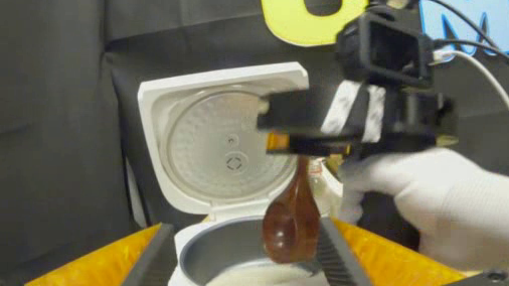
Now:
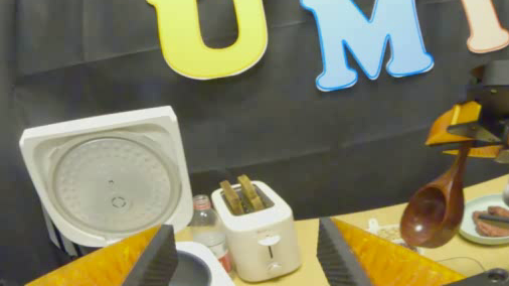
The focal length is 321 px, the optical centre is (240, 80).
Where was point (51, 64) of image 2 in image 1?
[145, 30]
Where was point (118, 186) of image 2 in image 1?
[236, 145]
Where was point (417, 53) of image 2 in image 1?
out of view
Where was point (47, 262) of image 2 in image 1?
[121, 230]
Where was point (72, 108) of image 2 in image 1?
[171, 70]
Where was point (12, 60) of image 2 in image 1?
[102, 26]
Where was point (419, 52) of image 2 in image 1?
out of view
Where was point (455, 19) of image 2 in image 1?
out of view
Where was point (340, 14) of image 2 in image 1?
out of view
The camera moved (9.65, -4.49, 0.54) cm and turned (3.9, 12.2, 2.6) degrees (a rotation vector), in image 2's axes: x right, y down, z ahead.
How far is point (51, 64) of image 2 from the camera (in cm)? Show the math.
Match in image 1: (145, 30)
Lens distortion: too large to triangulate
Estimated depth ~ 95.0 cm
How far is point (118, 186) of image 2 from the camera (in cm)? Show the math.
Match in image 1: (236, 145)
Lens distortion: too large to triangulate
Estimated depth ~ 48.2 cm
